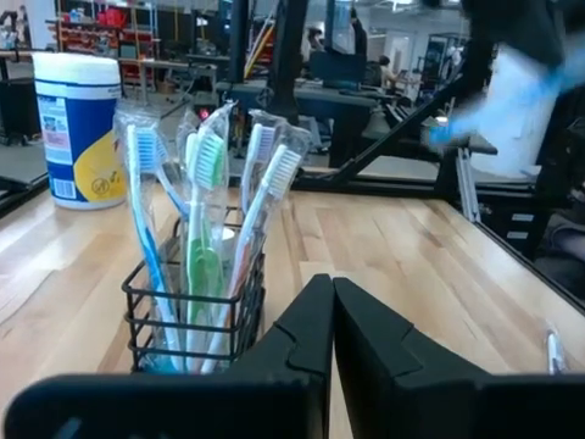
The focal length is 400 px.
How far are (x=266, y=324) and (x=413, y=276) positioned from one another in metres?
0.21

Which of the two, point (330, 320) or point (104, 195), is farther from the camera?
point (104, 195)

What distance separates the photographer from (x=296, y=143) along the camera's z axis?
0.26 m

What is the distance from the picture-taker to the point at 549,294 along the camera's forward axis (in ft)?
1.57

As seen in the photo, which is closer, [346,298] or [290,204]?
[346,298]

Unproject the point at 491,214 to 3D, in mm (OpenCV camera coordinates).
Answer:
(426, -12, 837)

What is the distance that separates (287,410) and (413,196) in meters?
0.79

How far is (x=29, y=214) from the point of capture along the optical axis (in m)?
0.55

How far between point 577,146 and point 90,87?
891 millimetres

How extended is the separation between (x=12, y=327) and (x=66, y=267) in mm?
103

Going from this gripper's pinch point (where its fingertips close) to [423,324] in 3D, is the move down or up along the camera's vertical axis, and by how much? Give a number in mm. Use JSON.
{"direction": "down", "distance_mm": 88}

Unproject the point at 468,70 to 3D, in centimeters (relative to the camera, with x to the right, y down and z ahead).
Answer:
(31.4, -26.6, 69.8)

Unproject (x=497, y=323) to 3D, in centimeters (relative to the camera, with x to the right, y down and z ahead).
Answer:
(21.9, 11.1, 41.6)

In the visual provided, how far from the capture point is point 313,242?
555mm

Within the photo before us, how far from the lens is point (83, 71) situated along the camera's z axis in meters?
0.52

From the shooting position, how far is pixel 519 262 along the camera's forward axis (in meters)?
0.56

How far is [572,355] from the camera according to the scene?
1.241 feet

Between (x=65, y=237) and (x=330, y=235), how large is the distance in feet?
1.15

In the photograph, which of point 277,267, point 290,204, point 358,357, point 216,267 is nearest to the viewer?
point 358,357

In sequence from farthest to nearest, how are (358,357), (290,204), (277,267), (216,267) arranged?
1. (290,204)
2. (277,267)
3. (216,267)
4. (358,357)

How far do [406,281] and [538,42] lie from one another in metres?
0.28

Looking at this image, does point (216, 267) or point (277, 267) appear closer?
point (216, 267)

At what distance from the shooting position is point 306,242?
552mm

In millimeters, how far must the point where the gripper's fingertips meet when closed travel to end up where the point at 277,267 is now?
374

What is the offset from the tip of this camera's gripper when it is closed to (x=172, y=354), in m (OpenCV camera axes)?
(-0.093, 0.072, 0.161)

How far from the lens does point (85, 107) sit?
531mm

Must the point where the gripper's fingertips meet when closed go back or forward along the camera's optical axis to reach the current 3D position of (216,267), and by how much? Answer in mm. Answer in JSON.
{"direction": "forward", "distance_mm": 157}
